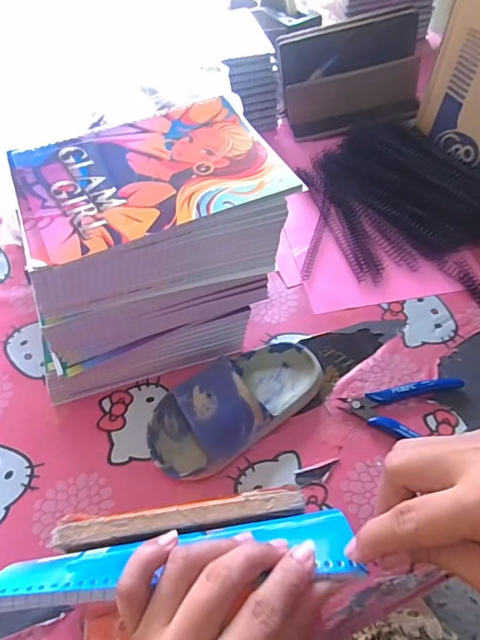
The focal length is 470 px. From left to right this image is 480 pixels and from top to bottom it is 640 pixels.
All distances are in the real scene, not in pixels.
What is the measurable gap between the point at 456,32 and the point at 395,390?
44.5cm

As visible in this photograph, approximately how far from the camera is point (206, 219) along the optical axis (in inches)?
13.72

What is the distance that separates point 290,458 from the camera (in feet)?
1.378

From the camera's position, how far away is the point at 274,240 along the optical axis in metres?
0.388

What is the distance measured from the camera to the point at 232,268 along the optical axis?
0.400 m

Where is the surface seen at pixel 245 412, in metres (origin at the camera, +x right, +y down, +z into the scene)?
(0.005, 0.081, 0.405)

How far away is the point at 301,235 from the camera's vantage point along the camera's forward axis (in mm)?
591

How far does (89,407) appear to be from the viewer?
45.2cm

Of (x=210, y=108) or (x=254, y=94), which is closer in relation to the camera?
(x=210, y=108)

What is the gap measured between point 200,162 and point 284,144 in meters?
0.366

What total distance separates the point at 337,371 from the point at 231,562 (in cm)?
28.3

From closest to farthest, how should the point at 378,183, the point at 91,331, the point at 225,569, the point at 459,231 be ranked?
the point at 225,569 → the point at 91,331 → the point at 459,231 → the point at 378,183

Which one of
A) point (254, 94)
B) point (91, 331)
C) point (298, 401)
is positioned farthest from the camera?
point (254, 94)

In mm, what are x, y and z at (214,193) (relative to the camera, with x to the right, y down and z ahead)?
(-19, -97, 359)

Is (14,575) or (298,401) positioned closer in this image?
(14,575)

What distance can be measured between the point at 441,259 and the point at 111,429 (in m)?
0.425

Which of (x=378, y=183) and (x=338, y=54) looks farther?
(x=338, y=54)

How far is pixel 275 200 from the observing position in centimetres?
36.8

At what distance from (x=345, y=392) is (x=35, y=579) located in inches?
12.31

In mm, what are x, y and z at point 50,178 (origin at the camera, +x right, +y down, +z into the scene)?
(-151, -112, 370)

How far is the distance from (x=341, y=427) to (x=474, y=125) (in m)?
0.421

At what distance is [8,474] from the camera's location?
412 millimetres

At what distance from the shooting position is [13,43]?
0.957 m
